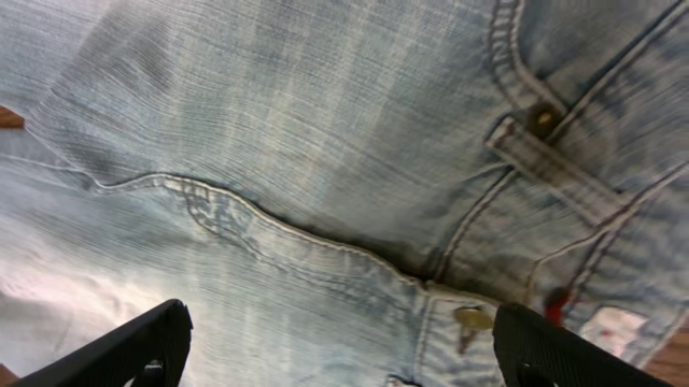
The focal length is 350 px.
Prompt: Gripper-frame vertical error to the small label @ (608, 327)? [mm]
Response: down 48

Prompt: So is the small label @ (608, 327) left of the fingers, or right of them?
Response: right

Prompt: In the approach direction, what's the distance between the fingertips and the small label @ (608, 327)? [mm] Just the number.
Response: 44

